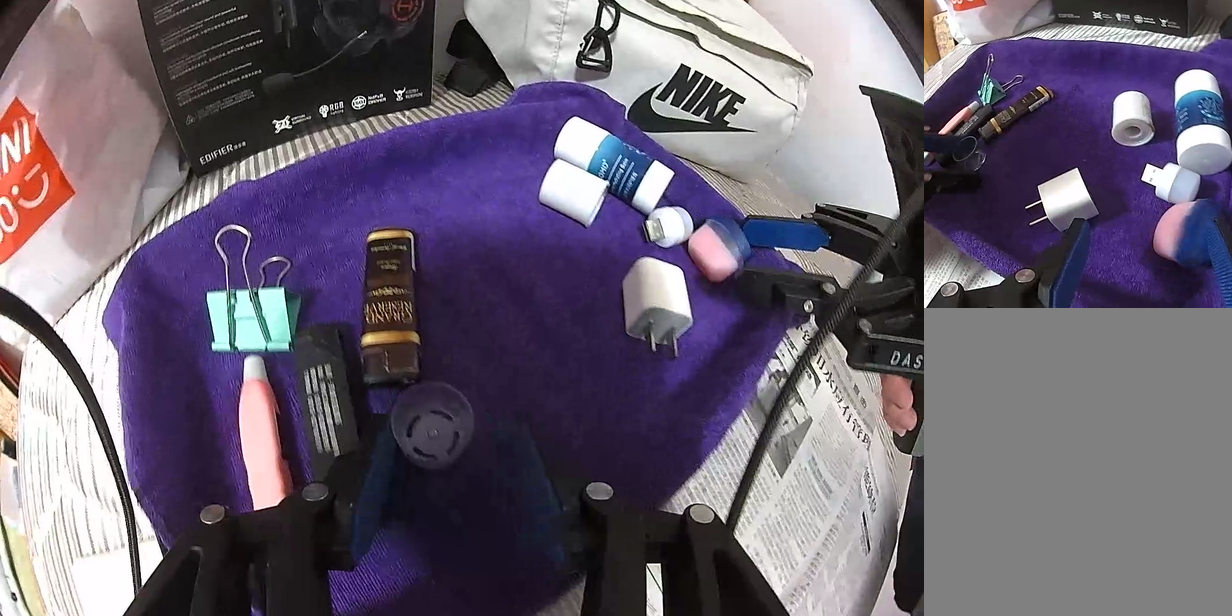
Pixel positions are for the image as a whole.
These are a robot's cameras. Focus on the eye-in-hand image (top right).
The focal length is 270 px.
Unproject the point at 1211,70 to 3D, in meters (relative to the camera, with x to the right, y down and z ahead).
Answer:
(0.107, -0.071, 0.193)

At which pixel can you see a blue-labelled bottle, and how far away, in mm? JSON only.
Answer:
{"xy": [1202, 122], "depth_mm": 149}

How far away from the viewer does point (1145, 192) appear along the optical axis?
0.555 ft

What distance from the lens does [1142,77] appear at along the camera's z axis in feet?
0.758

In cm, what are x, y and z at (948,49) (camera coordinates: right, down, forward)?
(-44.8, -32.9, 76.5)

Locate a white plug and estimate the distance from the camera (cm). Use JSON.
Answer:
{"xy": [1068, 192], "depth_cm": 15.7}

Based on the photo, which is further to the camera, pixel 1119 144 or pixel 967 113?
pixel 967 113

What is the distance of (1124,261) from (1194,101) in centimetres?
11.2

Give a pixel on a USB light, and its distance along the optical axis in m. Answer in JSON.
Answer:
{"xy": [1175, 181], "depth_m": 0.145}

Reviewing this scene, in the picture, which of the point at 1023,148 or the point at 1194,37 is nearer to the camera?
the point at 1023,148

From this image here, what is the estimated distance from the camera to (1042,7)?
37.5 cm

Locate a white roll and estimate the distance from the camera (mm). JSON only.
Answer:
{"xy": [1131, 118], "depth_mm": 177}

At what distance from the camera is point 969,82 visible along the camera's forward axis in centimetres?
30.7

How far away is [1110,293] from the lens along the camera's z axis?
136 millimetres

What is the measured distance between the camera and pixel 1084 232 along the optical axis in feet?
0.355

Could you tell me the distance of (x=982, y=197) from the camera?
0.208 m

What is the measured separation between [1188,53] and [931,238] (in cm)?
27.5

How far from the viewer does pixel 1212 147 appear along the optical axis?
0.141 meters

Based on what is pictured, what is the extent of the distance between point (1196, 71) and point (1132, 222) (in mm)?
121

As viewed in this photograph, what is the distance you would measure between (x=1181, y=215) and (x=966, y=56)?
16.94 inches

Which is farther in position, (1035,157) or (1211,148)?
(1035,157)
